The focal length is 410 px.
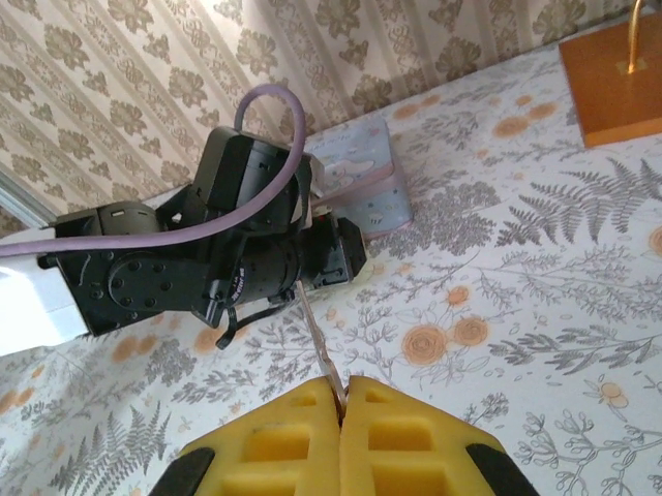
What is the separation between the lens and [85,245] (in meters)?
0.214

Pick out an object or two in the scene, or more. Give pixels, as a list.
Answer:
- key (319,341)

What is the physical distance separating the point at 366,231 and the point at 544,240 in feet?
0.594

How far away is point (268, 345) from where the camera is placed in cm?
42.9

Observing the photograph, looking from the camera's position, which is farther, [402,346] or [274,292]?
[402,346]

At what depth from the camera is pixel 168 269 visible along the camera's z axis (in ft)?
0.783

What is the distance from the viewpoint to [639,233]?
33.2 centimetres

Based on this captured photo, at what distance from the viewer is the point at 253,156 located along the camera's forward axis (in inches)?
10.11

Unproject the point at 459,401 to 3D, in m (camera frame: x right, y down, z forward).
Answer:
(0.096, 0.117, 0.306)

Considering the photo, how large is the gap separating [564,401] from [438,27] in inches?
20.84

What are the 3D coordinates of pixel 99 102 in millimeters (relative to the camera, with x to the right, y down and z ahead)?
(-417, -258, 712)

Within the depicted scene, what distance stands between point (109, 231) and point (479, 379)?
27.9 centimetres

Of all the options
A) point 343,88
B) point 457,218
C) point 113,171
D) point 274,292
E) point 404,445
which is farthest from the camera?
point 113,171

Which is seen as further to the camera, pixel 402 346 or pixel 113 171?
pixel 113 171

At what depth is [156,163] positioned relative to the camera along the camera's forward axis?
2.623ft

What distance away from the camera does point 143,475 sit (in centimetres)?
38.8

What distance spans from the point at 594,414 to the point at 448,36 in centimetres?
53.8

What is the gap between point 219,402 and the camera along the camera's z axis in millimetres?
406
